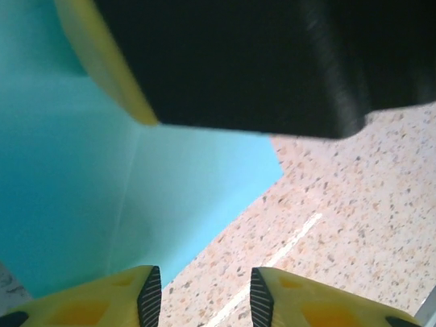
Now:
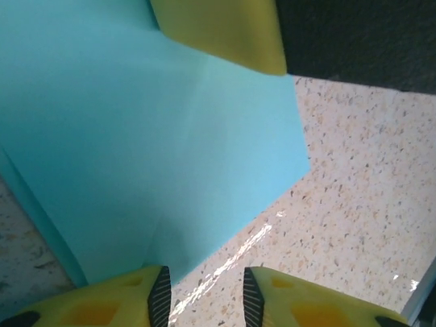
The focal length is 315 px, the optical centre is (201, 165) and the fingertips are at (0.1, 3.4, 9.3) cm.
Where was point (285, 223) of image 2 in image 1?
[261, 227]
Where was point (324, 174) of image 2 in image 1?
[302, 175]
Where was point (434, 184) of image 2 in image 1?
out of view
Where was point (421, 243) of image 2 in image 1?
out of view
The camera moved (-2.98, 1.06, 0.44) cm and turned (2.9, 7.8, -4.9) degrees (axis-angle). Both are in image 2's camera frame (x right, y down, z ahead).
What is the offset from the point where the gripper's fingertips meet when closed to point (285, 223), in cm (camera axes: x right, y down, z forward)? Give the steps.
Same point in image 1: (261, 227)
Lens distortion: small
With the camera's turn undone = (261, 227) rotated by (-2.9, -7.8, 4.9) degrees = (212, 246)
Parallax in x = 212 - 285 = -73 px
Pixels from centre = 212 - 201 = 11 px
Depth = (focal length × move right - pixels from centre × move ahead) / parallax = (315 × (-2.98) - 11 × 0.44) / (-73) = (-938.7 - 4.84) / (-73) = -943.54 / (-73) = 12.9 cm
Right of the camera = (x - centre x) × depth / focal length = (285 - 201) × 12.9 / 315 = 3.4 cm
Down from the camera = (y - centre y) × depth / focal length = (223 - 165) × 12.9 / 315 = 2.4 cm
Offset = (right, down, depth) - fingertips = (3.4, 2.4, 12.9) - (0.1, 3.4, 9.3) = (3.3, -1.0, 3.6) cm
Between the fingers? no
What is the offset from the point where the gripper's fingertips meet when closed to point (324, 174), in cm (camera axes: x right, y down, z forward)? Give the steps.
Same point in image 1: (302, 175)
Lens distortion: small
With the camera's turn undone = (302, 175) rotated by (-2.9, -7.8, 4.9) degrees = (255, 197)
Parallax in x = 255 - 324 = -69 px
Pixels from centre = 255 - 201 = 54 px
Depth = (focal length × move right - pixels from centre × move ahead) / parallax = (315 × (-2.98) - 54 × 0.44) / (-69) = (-938.7 - 23.76) / (-69) = -962.46 / (-69) = 13.9 cm
Right of the camera = (x - centre x) × depth / focal length = (324 - 201) × 13.9 / 315 = 5.4 cm
Down from the camera = (y - centre y) × depth / focal length = (174 - 165) × 13.9 / 315 = 0.4 cm
Offset = (right, down, depth) - fingertips = (5.4, 0.4, 13.9) - (0.1, 3.4, 9.3) = (5.3, -3.0, 4.6) cm
Between the fingers? no
